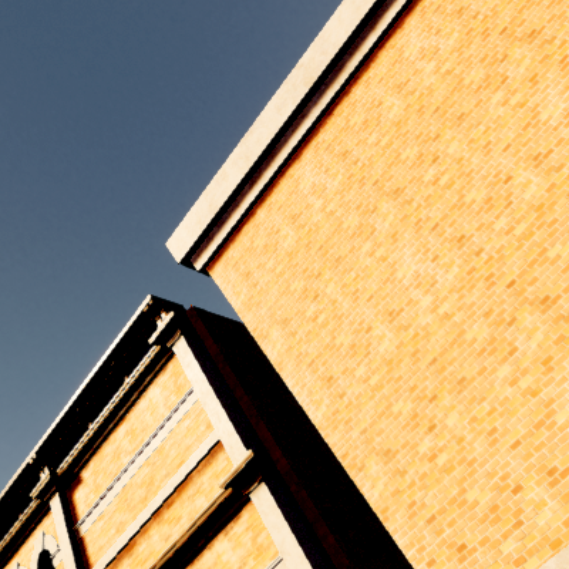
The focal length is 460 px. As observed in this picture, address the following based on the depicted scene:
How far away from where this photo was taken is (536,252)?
4.72 m

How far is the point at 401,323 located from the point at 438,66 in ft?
11.5

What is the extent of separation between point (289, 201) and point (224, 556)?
5.13 metres

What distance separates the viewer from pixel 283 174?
738 cm

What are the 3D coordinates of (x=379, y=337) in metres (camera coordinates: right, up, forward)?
(1.15, -0.66, 5.50)

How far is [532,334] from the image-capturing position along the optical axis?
4.50 metres

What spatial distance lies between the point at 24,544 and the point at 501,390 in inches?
365

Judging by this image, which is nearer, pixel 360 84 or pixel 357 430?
pixel 357 430

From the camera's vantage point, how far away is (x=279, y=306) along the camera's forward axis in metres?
6.61

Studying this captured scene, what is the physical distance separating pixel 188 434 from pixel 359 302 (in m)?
3.37

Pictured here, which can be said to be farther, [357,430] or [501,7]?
[501,7]

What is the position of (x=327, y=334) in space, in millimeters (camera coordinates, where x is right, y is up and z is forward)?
(571, -680, 5958)

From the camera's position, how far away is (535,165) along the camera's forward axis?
16.4 feet

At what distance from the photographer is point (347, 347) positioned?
225 inches

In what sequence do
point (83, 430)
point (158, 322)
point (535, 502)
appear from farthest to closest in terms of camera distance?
point (83, 430)
point (158, 322)
point (535, 502)

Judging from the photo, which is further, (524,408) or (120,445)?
(120,445)

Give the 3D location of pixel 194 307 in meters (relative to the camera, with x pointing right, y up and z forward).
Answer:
(-1.62, -0.44, 8.17)

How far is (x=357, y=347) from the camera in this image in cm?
563

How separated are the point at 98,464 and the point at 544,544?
23.1ft

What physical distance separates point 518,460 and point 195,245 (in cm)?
575

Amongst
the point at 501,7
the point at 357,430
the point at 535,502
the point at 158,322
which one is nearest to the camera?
the point at 535,502

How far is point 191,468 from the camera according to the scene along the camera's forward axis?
6.53 m

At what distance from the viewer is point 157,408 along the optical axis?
24.6ft
